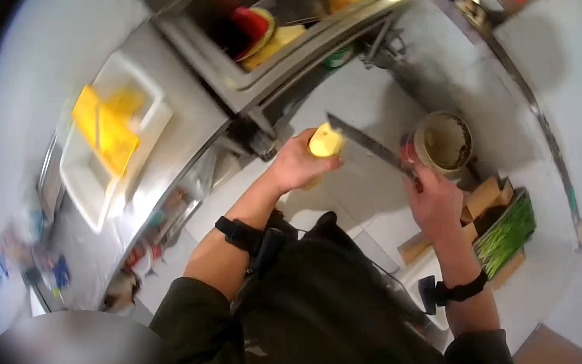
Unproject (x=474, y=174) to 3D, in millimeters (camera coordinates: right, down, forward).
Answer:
(1163, -66, 1218)

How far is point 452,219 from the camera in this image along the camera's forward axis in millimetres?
294

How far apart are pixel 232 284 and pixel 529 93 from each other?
41.72 inches

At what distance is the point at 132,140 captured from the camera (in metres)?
0.459

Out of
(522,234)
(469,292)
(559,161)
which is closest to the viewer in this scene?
(469,292)

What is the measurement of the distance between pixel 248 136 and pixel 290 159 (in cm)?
73.9

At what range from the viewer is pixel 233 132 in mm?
992

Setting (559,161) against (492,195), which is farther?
(492,195)

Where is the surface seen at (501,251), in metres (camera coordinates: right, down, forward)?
(1.104, 0.366, 0.876)

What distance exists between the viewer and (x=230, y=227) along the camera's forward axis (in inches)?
13.35

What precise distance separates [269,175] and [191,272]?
18.8 centimetres

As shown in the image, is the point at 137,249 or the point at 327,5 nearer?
the point at 327,5

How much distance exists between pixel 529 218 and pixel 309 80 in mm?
1483

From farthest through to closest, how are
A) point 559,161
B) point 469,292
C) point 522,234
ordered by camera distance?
1. point 522,234
2. point 559,161
3. point 469,292

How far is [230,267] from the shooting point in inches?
12.54

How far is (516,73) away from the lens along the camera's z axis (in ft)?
1.638

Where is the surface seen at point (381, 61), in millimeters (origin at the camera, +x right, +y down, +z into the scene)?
(499, -723, 1225)

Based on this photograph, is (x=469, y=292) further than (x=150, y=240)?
No

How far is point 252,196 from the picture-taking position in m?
0.358

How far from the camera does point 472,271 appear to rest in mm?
281

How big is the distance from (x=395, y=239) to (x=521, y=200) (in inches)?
30.75

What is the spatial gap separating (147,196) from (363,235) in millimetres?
1125

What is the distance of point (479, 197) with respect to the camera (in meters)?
0.894
